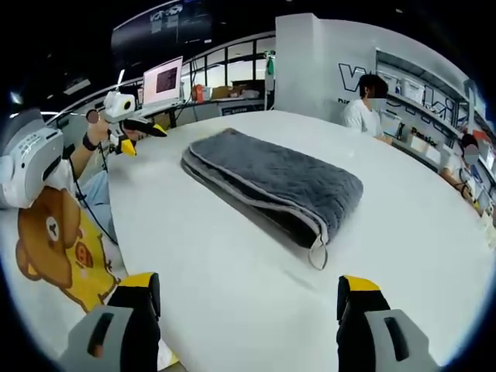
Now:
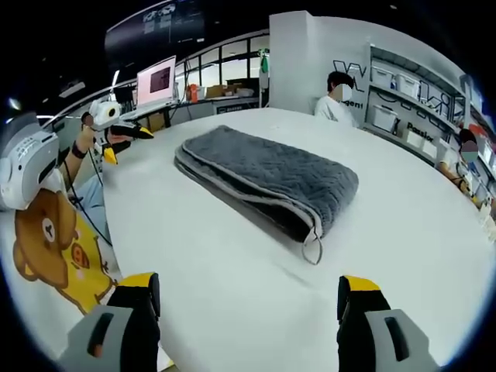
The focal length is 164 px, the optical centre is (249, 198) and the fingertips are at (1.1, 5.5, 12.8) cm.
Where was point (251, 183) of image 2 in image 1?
[259, 188]
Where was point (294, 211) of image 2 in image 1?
[301, 218]
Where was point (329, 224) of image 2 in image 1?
[335, 231]
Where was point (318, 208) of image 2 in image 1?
[324, 216]
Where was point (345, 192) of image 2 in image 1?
[350, 199]
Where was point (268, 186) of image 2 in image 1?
[275, 192]
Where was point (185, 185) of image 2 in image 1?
[192, 188]
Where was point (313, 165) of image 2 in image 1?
[319, 171]
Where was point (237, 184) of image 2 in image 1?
[245, 189]
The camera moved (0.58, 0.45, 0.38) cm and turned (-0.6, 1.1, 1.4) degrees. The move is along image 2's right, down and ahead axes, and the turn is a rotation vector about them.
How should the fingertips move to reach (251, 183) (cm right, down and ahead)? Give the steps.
Match in image 1: (259, 188)
Lens distortion: small
With the camera's turn undone = (259, 188) rotated by (0.6, -1.1, -1.4) degrees = (256, 186)
Shift in x = 256 − 251 = 5 px, too small to triangulate
Depth by eye ≈ 21.0 cm
Right of the camera = (x − centre x) × depth ÷ focal length = (251 − 249) × 21.0 ÷ 164 = 0.3 cm
Down from the camera = (y − centre y) × depth ÷ focal length = (183 − 198) × 21.0 ÷ 164 = -1.9 cm
From the fingertips = (right, down, depth) − fingertips = (0.3, -1.9, 21.0) − (1.1, 5.5, 12.8) = (-0.8, -7.4, 8.2) cm
Between the fingers? no
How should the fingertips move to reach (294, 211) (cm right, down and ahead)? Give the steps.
Match in image 1: (301, 218)
Lens distortion: small
With the camera's turn undone = (301, 218) rotated by (0.6, -1.1, -1.4) degrees = (298, 215)
Shift in x = 298 − 294 = 4 px, too small to triangulate
Depth by eye ≈ 16.1 cm
Right of the camera ≈ 4.6 cm
Down from the camera ≈ 1.3 cm
From the fingertips = (right, down, depth) − fingertips = (4.6, 1.3, 16.1) − (1.1, 5.5, 12.8) = (3.5, -4.2, 3.3) cm
Between the fingers? no
